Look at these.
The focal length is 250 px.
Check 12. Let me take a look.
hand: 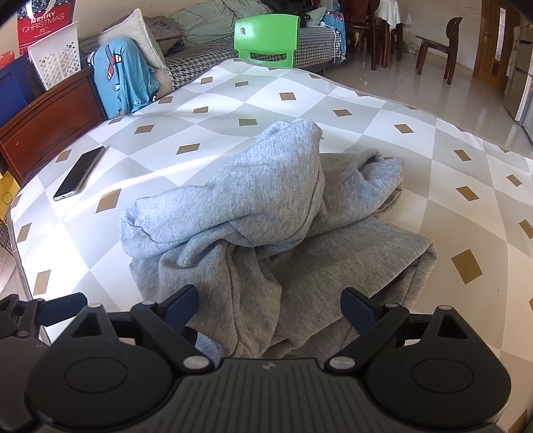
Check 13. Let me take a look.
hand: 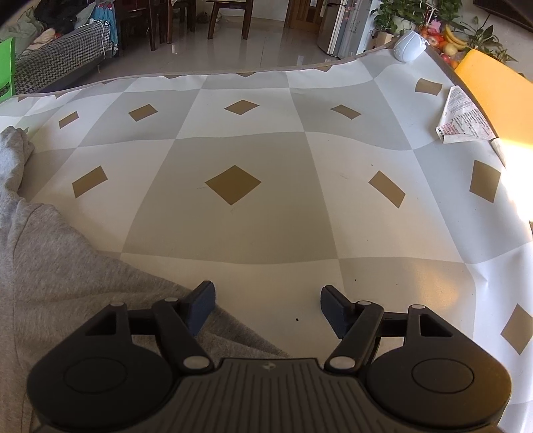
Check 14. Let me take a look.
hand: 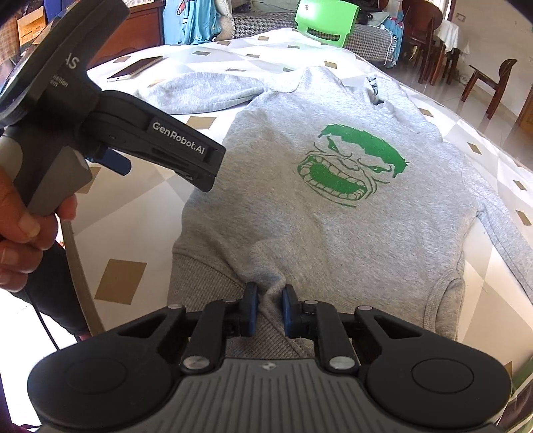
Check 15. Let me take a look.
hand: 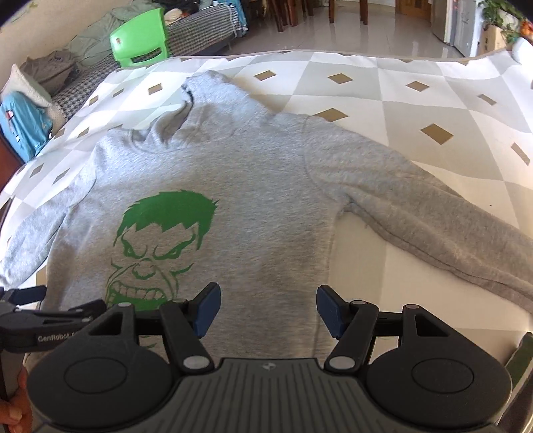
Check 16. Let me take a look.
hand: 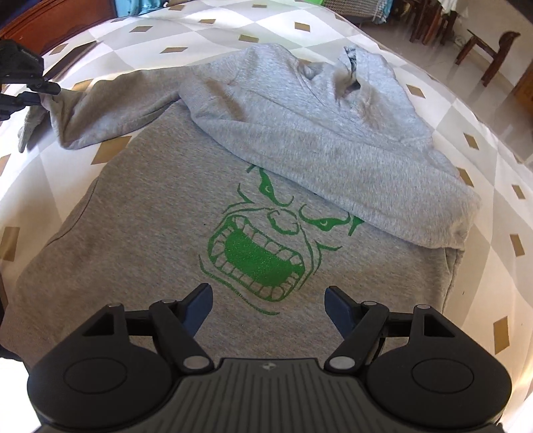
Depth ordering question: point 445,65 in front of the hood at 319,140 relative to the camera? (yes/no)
No.
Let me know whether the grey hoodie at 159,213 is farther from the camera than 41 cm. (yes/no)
No.
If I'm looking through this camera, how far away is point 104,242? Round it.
About 19 cm.
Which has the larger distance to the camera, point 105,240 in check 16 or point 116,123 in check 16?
Point 116,123 in check 16.
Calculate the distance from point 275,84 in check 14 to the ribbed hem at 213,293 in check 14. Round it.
About 43 cm.
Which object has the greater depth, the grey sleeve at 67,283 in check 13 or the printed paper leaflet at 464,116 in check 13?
The printed paper leaflet.
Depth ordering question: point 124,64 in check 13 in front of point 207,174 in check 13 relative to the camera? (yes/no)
No.
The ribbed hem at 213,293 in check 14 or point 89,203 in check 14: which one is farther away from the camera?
Point 89,203 in check 14.
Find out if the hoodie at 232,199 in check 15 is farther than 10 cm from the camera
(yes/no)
Yes.
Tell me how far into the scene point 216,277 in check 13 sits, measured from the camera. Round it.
About 17 cm.
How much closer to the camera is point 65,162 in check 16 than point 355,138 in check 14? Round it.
10 cm.
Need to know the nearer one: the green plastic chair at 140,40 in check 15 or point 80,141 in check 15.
Point 80,141 in check 15.
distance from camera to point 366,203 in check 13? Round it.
About 23 cm.
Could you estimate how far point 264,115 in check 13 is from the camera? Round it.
About 34 cm.
